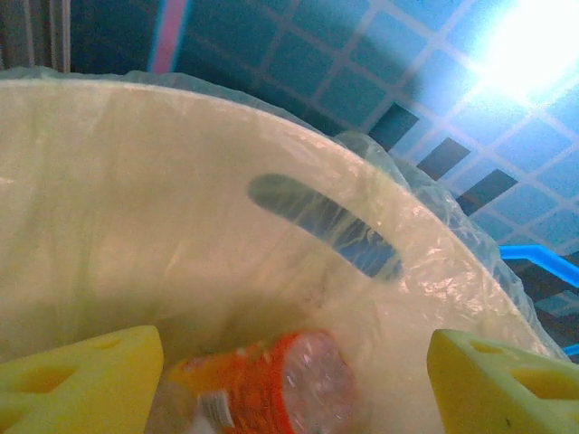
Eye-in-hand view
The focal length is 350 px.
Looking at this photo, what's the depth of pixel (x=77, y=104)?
It's about 0.110 m away.
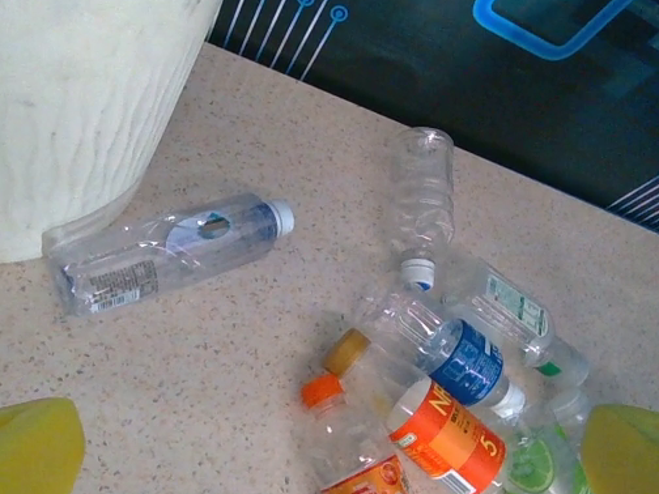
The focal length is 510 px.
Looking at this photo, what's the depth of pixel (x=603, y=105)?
It's about 0.594 m away.
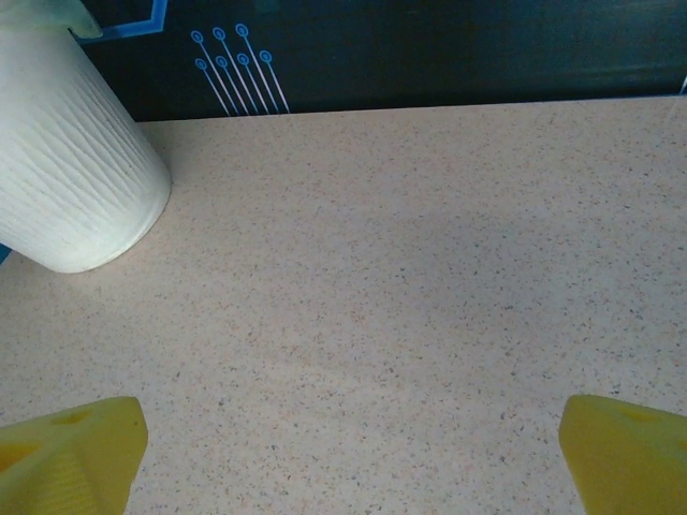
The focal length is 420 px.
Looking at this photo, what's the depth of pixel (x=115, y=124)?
It's about 0.511 m away.
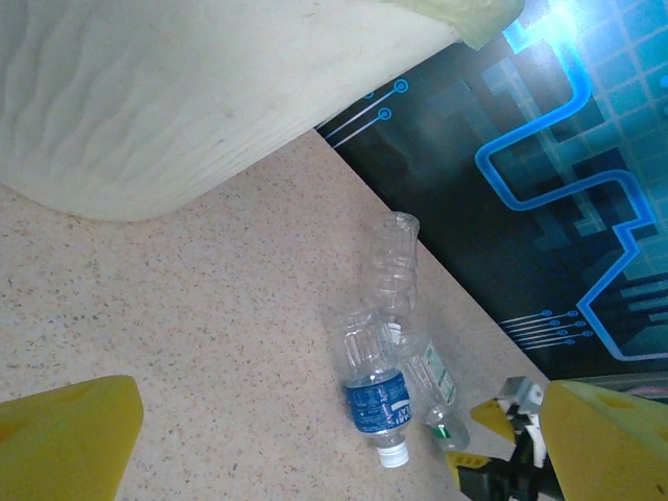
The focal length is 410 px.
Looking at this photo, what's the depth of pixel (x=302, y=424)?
It's about 0.389 m away.
